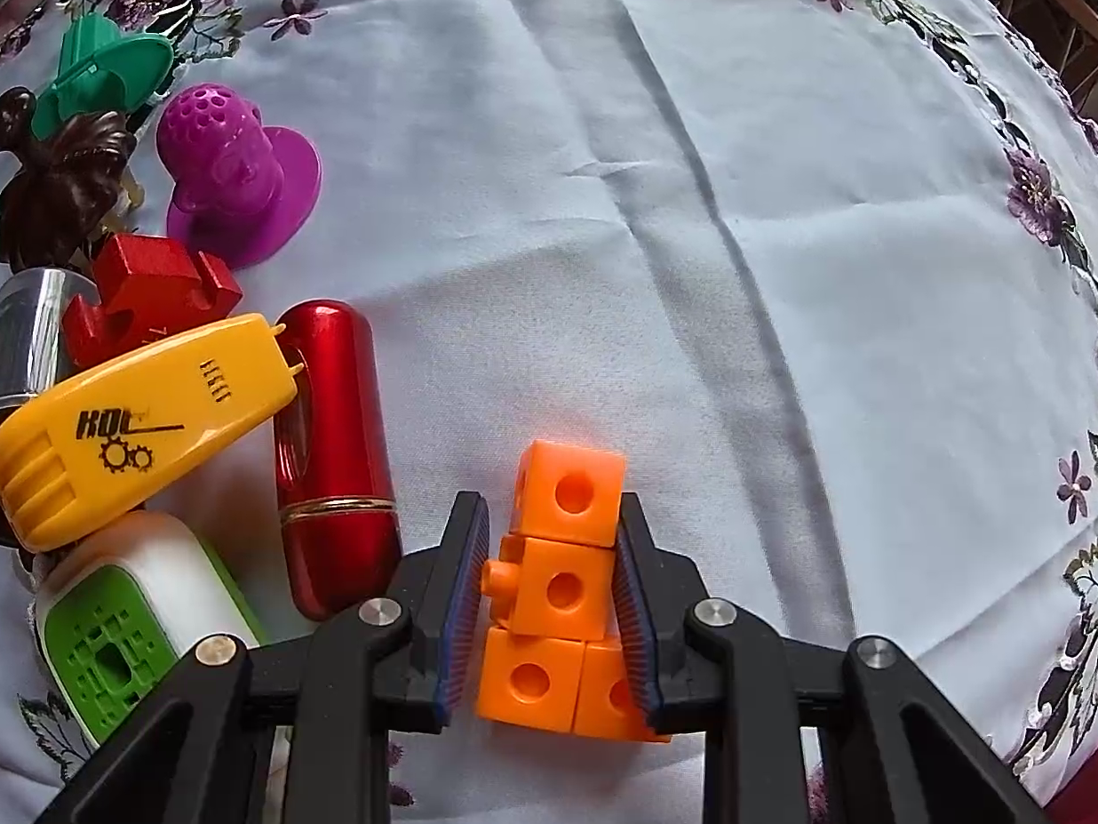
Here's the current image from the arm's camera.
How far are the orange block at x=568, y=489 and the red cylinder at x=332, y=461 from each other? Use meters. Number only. 0.05
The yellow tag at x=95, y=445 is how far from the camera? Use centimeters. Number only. 7
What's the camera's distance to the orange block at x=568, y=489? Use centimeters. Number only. 11
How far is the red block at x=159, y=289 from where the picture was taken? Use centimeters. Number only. 10
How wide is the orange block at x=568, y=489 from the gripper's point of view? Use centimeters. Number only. 2
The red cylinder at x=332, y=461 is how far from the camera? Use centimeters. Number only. 10
